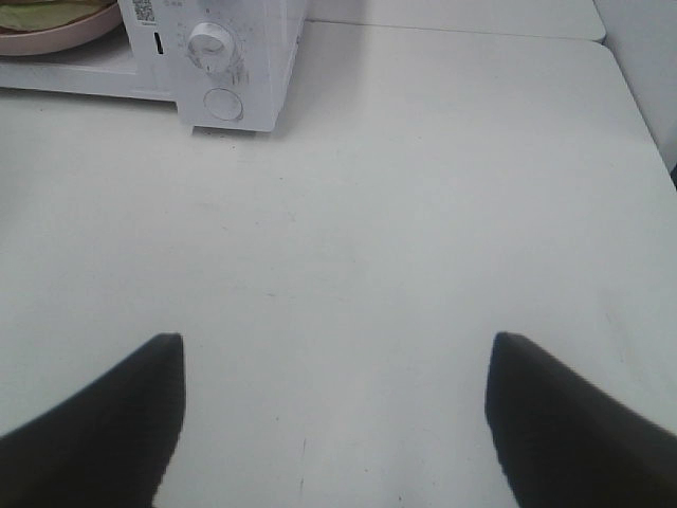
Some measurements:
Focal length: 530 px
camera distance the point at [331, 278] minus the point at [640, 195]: -7 cm
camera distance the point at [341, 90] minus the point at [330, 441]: 25 cm
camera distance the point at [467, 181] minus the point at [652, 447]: 43 cm
